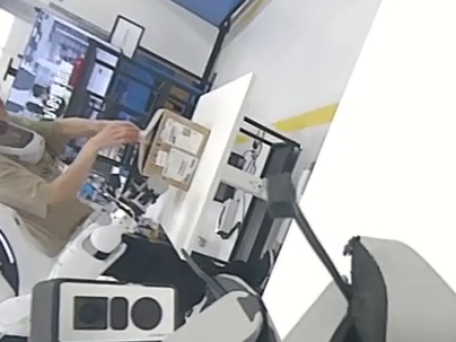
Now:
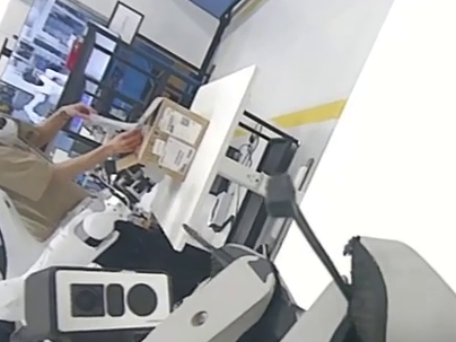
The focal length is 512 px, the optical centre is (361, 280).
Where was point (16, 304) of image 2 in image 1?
[27, 319]
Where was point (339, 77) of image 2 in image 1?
[335, 80]
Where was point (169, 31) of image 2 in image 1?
[170, 41]
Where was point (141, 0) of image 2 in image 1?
[141, 13]
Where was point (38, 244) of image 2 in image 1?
[48, 260]
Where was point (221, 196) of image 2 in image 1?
[227, 203]
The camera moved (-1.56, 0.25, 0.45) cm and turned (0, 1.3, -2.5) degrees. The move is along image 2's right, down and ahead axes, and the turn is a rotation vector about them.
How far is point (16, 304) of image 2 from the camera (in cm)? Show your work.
In image 1: (27, 319)
Lens distortion: too large to triangulate
Depth ≈ 140.6 cm
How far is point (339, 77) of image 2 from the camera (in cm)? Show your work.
In image 1: (335, 80)
Lens distortion: small
Corrected for the turn = (335, 80) rotated by (0, -1.3, 2.5) degrees = (332, 79)
Disparity in x = 332 - 339 = -7 px, too small to triangulate
Depth ≈ 241.8 cm
